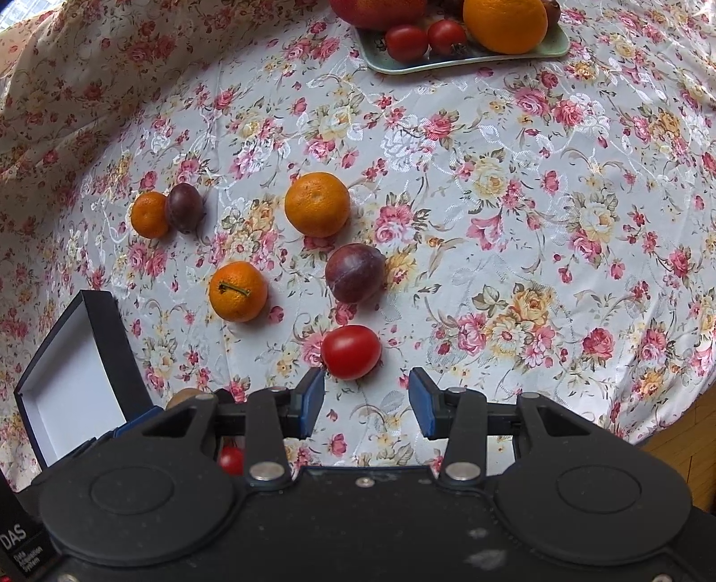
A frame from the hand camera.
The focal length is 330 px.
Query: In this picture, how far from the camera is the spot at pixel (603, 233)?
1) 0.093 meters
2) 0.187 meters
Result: 2)
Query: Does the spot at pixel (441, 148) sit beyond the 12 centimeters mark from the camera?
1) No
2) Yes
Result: 2)
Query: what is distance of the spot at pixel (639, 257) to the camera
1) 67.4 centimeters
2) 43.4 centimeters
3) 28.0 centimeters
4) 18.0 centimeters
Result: 4)
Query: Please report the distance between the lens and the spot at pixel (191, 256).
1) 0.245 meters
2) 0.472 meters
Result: 1)
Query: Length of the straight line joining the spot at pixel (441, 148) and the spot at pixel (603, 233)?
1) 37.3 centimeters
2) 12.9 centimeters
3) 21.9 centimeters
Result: 2)
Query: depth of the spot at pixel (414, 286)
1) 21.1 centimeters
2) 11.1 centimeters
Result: 1)
